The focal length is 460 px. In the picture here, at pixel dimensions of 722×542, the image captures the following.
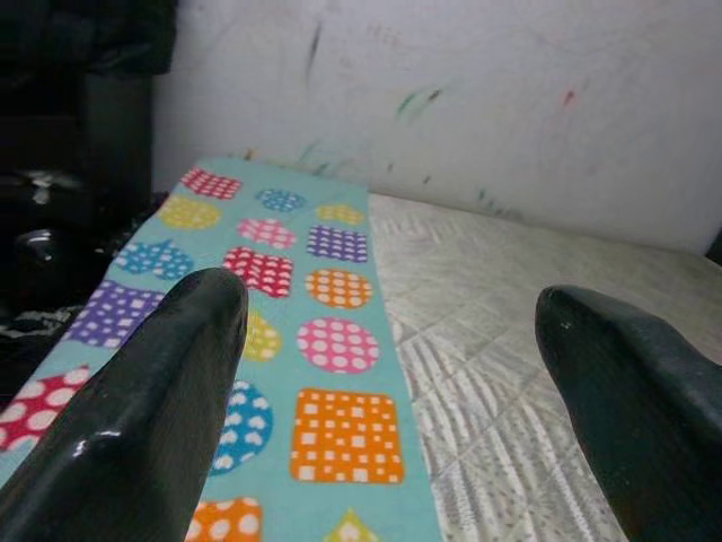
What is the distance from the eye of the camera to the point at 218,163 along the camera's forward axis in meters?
1.199

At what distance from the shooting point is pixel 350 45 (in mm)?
1185

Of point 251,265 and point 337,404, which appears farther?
point 251,265

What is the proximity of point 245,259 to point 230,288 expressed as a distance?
786mm

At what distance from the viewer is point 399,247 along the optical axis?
41.89 inches

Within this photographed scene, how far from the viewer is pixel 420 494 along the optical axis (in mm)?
516

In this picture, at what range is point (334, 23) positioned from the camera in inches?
45.52

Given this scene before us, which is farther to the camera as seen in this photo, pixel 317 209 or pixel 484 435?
pixel 317 209

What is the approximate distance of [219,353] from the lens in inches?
3.22

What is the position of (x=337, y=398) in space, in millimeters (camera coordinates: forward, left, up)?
(617, 38, -171)

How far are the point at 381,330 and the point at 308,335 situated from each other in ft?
0.425

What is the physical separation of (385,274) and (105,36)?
677 mm

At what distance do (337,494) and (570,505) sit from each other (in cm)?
28.7

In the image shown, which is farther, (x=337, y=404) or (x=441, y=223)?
(x=441, y=223)

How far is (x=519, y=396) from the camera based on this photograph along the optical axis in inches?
27.82

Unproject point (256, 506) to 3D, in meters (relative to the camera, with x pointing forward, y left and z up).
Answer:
(0.460, 0.111, -0.238)

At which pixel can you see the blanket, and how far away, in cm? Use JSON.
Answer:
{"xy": [328, 340], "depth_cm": 71.5}

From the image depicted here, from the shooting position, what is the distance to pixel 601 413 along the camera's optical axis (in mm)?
76
